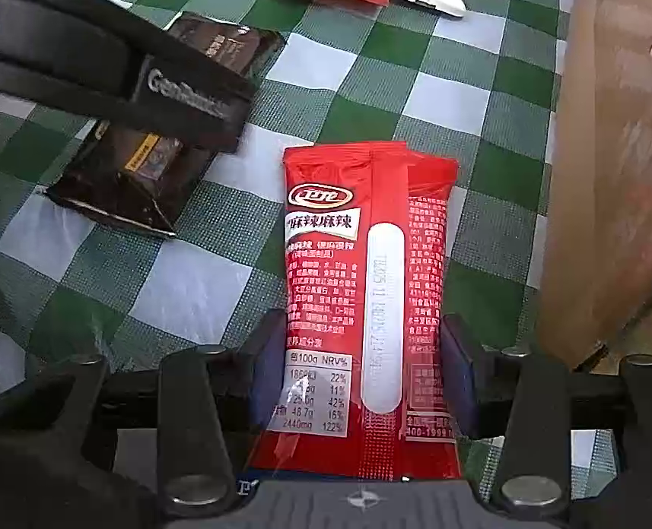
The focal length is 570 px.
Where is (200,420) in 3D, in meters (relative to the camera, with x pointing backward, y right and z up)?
(-0.076, -0.017, -0.022)

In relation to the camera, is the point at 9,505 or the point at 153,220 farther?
the point at 153,220

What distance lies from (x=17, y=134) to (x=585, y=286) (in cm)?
22.0

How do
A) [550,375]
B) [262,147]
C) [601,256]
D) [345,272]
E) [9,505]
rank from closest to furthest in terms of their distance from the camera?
[9,505], [550,375], [601,256], [345,272], [262,147]

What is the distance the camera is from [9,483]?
57 mm

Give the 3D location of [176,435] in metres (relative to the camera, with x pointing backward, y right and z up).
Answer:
(-0.072, -0.020, -0.023)

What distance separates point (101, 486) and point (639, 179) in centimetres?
11.6

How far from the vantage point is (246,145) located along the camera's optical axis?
0.213 metres

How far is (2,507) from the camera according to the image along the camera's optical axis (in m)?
0.053

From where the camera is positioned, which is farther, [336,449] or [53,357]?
[53,357]

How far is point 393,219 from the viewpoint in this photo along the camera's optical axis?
0.163 m

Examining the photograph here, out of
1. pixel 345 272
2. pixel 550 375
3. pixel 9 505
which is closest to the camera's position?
pixel 9 505

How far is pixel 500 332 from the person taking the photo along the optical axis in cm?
17.9

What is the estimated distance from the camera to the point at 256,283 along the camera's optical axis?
0.610ft

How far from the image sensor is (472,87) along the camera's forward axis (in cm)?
23.5

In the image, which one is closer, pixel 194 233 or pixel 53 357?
pixel 53 357

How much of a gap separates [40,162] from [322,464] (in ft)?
0.526

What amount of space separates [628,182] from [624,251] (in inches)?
0.67

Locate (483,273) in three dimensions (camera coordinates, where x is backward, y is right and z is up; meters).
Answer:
(-0.190, 0.054, -0.004)

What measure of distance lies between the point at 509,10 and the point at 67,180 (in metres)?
0.231

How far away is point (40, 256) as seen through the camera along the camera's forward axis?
185 millimetres

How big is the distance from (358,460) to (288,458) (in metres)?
0.017

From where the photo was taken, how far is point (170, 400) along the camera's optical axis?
0.266ft
